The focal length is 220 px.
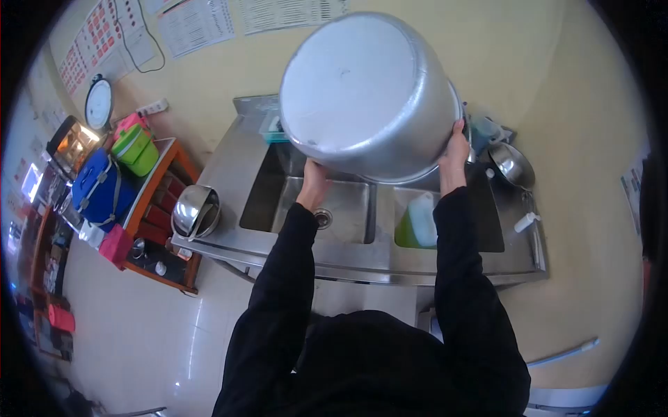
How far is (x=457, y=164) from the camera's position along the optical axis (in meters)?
0.347

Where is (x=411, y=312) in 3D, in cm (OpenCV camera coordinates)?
(50.6, 64.9, 113.9)

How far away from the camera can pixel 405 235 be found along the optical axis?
792 millimetres

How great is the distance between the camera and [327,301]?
1329 mm

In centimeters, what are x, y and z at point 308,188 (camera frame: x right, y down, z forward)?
(-3.9, -3.5, 41.4)

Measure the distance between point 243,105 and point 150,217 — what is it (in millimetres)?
1092

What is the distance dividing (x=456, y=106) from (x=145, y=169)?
1.343 m

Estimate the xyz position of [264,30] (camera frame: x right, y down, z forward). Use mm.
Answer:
(-256, -692, 602)

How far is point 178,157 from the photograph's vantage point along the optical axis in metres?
1.048

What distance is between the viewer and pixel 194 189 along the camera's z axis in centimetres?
61.2

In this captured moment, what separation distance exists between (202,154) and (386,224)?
1394 mm

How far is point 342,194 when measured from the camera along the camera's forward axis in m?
1.054

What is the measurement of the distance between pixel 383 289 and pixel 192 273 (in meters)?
1.349

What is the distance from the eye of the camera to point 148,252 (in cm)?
131.8

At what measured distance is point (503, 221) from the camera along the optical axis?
63.7cm

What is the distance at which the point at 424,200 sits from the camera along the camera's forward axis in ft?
2.238
